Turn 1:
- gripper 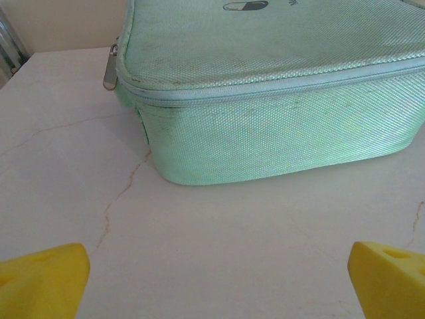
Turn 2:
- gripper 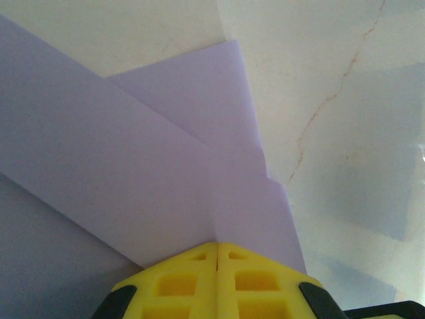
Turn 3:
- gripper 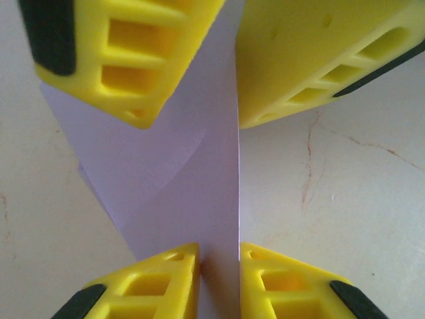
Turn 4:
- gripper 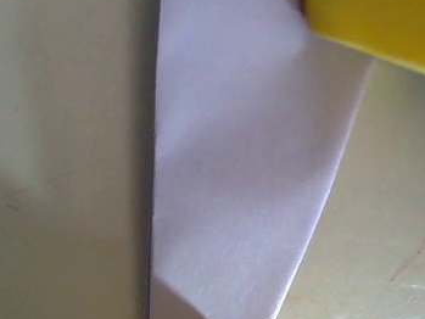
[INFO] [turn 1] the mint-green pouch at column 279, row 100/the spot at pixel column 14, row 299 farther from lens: The mint-green pouch at column 279, row 100.
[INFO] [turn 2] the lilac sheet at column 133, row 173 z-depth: 73 mm.
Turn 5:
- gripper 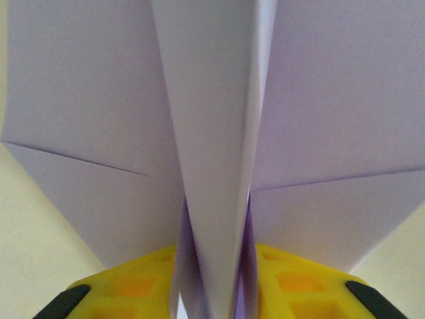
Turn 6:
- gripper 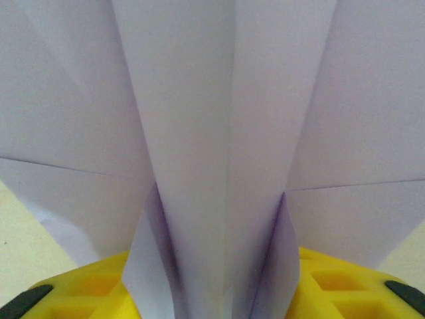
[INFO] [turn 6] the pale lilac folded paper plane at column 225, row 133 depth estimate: 68 mm.
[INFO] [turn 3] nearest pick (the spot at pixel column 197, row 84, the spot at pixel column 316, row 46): The spot at pixel column 316, row 46.
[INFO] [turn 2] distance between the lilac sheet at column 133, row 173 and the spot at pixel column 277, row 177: 62 mm.
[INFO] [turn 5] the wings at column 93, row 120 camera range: 85 mm.
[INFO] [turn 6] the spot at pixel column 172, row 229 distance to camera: 88 mm.
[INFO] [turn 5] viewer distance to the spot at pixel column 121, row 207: 93 mm.
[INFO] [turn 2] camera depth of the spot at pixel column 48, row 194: 62 mm.
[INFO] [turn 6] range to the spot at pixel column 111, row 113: 87 mm.
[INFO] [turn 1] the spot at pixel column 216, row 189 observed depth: 201 mm.
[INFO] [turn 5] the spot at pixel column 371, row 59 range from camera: 83 mm.
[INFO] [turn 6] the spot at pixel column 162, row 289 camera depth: 85 mm.
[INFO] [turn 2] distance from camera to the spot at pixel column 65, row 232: 65 mm.
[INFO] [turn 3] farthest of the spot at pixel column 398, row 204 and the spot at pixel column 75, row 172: The spot at pixel column 75, row 172.
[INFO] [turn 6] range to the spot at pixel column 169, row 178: 80 mm.
